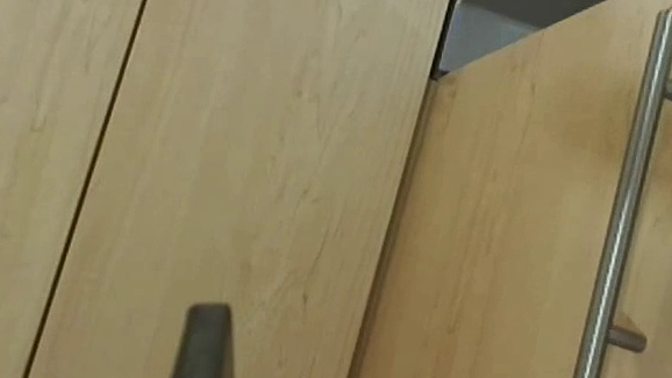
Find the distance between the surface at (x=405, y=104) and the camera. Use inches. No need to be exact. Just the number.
30
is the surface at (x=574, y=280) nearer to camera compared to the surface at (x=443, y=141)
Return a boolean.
true
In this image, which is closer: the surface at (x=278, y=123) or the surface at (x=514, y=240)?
surface at (x=514, y=240)
